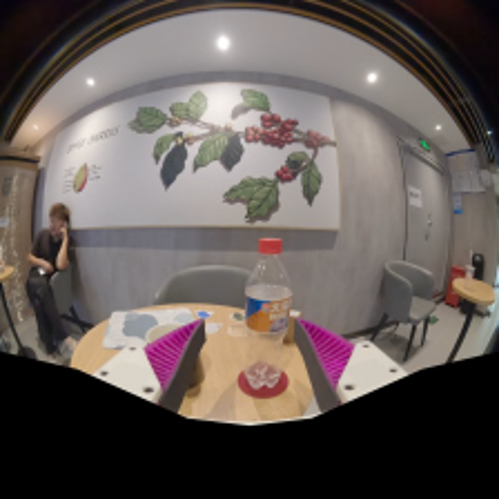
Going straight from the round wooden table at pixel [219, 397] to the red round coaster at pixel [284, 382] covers 11.6 centimetres.
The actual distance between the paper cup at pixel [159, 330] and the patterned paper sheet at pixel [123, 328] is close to 22.6 centimetres.
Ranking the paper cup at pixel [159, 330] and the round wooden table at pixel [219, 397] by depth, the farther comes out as the paper cup.
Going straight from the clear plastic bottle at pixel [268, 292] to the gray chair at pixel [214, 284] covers 105.3 centimetres.
